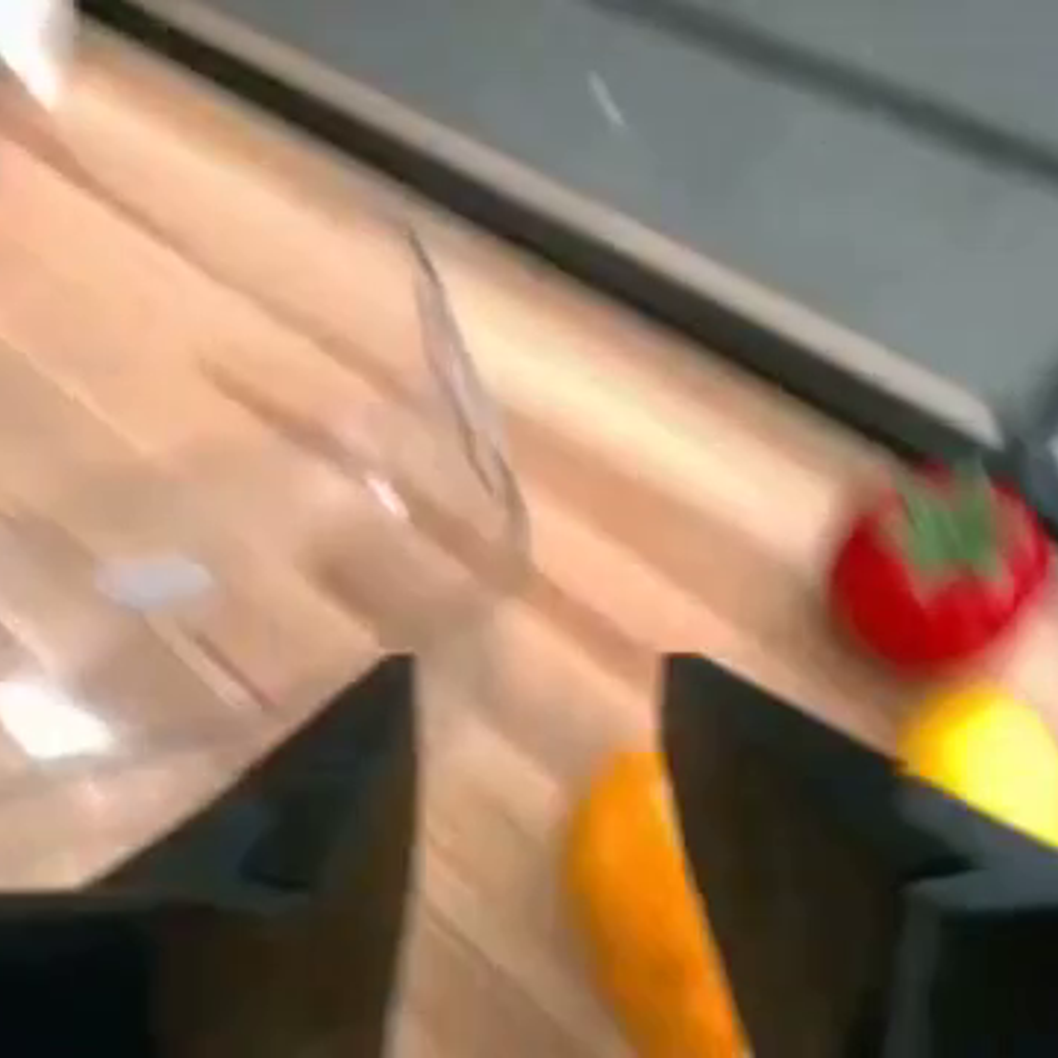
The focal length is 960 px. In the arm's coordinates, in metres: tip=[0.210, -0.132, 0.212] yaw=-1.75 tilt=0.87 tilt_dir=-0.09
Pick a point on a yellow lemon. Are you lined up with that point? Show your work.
Yellow lemon: pixel (974, 736)
Going straight down, the gripper lands at: (568, 930)
Offset right in the image ≈ 0.122 m
Offset up in the image ≈ 0.048 m
Image right, in the arm's axes = (cos(yaw), sin(yaw)) = (cos(-1.75), sin(-1.75)) = (-0.178, -0.984)
Image up, in the arm's axes = (-sin(yaw), cos(yaw)) = (0.984, -0.178)
Move = offset right * image right + offset up * image up = 0.122 * (-0.178, -0.984) + 0.048 * (0.984, -0.178) = (0.026, -0.129) m
New position = tip + move = (0.210, -0.132) + (0.026, -0.129) = (0.236, -0.261) m
Distance to move = sqrt(0.026^2 + (-0.129)^2) = 0.132 m
Lined up (within 0.02 m)? 0.132 >= 0.02, so no
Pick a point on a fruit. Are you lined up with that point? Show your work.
Fruit: pixel (941, 556)
Going straight down, the gripper lands at: (568, 930)
Offset right in the image ≈ 0.123 m
Offset up in the image ≈ 0.103 m
Image right, in the arm's axes = (cos(yaw), sin(yaw)) = (cos(-1.75), sin(-1.75)) = (-0.178, -0.984)
Image up, in the arm's axes = (-sin(yaw), cos(yaw)) = (0.984, -0.178)
Move = offset right * image right + offset up * image up = 0.123 * (-0.178, -0.984) + 0.103 * (0.984, -0.178) = (0.079, -0.139) m
New position = tip + move = (0.210, -0.132) + (0.079, -0.139) = (0.289, -0.271) m
Distance to move = sqrt(0.079^2 + (-0.139)^2) = 0.160 m
Lined up (within 0.02 m)? 0.160 >= 0.02, so no
